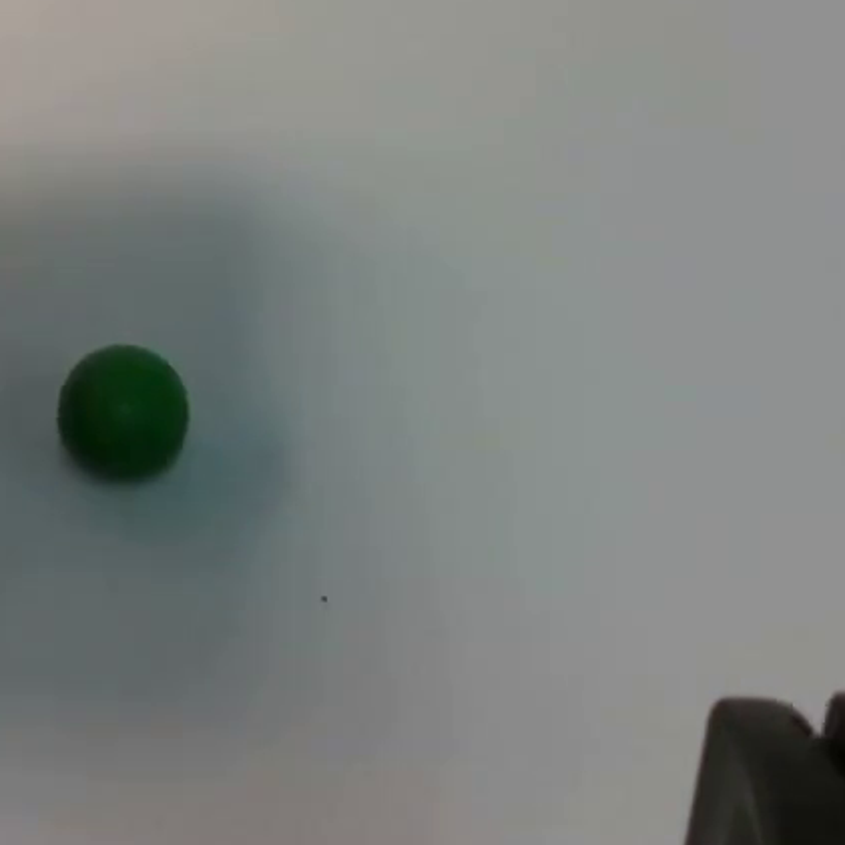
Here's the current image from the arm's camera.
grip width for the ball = 0.043 m
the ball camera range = 0.395 m
